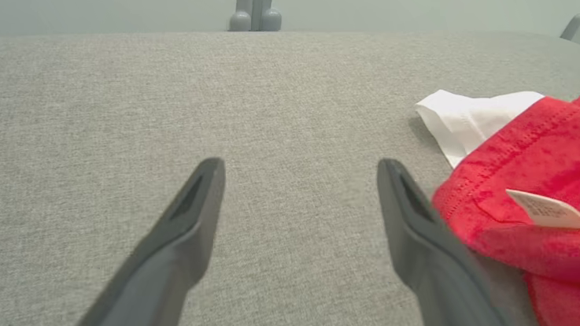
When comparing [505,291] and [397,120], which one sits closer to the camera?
[505,291]

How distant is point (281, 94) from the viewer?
0.287m

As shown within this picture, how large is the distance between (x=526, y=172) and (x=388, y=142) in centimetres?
9.1

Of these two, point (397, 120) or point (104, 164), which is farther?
point (397, 120)

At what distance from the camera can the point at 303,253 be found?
0.200 meters

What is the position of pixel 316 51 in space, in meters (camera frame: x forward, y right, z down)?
(0.348, 0.025, -0.102)

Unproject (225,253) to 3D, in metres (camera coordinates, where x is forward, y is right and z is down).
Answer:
(0.193, -0.032, 0.045)

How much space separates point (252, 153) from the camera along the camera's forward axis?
0.243 meters

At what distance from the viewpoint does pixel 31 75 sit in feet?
0.870

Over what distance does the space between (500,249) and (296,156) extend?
0.125 metres

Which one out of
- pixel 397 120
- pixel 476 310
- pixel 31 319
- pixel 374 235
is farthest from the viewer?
pixel 397 120

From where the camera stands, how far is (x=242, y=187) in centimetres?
22.3

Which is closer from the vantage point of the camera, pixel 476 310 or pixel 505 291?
pixel 476 310

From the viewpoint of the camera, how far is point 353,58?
1.164 feet

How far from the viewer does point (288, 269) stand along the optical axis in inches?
7.60

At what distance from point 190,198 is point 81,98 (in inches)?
8.14

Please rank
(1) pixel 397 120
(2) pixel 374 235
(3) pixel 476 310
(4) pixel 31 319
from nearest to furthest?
(3) pixel 476 310, (4) pixel 31 319, (2) pixel 374 235, (1) pixel 397 120

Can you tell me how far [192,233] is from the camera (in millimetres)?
83

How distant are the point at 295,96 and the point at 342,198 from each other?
9.5 cm

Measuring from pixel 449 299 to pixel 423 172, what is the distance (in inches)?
7.72

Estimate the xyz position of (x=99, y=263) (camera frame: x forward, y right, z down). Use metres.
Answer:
(0.179, -0.089, 0.047)

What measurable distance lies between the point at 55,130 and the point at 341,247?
0.185m

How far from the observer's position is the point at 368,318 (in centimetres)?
18.4
